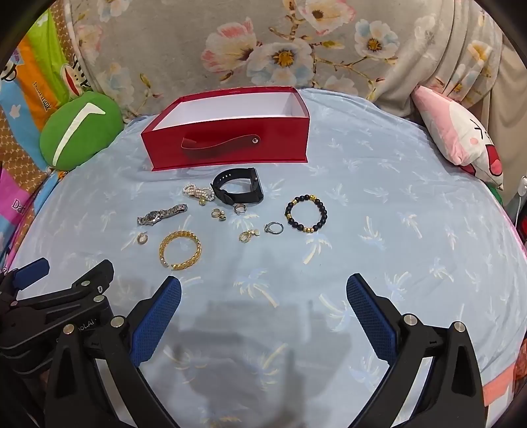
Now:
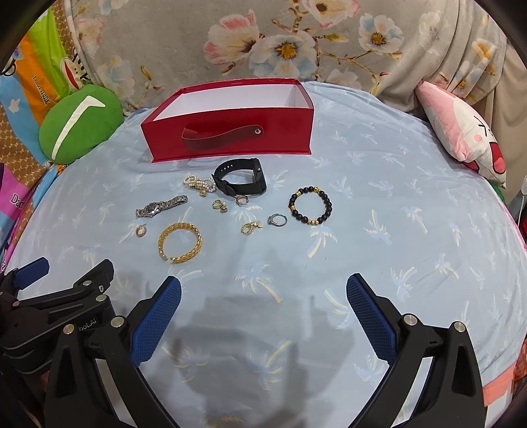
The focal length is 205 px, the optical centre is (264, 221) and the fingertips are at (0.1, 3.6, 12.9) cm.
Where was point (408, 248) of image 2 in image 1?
[402, 253]
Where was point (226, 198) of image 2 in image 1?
[225, 206]
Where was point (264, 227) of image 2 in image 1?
[262, 235]
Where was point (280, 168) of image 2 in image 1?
[277, 177]
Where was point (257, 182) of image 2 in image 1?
[255, 191]
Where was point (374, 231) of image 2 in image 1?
[368, 238]
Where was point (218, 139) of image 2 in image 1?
[217, 148]
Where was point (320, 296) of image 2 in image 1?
[316, 300]
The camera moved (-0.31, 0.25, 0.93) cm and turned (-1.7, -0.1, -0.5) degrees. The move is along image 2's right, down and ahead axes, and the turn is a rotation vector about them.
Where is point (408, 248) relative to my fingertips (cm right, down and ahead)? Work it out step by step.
In image 1: (402, 253)
Lens distortion: too large to triangulate
Depth ≈ 22.7 cm
Right of the camera ≈ 19.5 cm
Down from the camera ≈ 3.6 cm
Offset = (right, down, depth) - fingertips = (19.5, 3.6, 22.7) - (0.1, 3.6, 12.9) = (19.4, 0.0, 9.8) cm
Would the fingertips close on that exact spot? no
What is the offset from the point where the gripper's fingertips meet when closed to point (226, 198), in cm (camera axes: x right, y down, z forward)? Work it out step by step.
In image 1: (225, 206)
Lens distortion: small
Corrected for the turn = (225, 206) rotated by (1.7, 0.1, 0.5) degrees = (225, 200)
Disparity in y = 200 - 198 = 2 px, too small to triangulate
Depth ≈ 29.4 cm
Right of the camera ≈ -5.6 cm
Down from the camera ≈ -3.4 cm
Offset = (right, down, depth) - fingertips = (-5.6, -3.4, 29.4) - (0.1, 3.6, 12.9) = (-5.7, -7.0, 16.5) cm
Would the fingertips close on that exact spot? no
